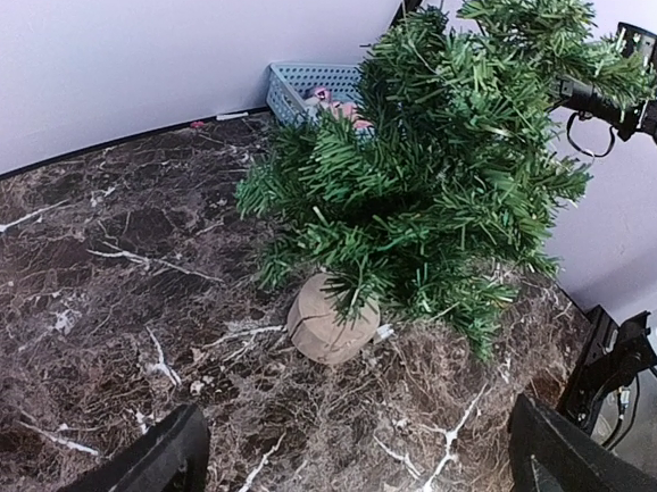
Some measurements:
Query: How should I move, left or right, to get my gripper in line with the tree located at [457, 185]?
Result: Right
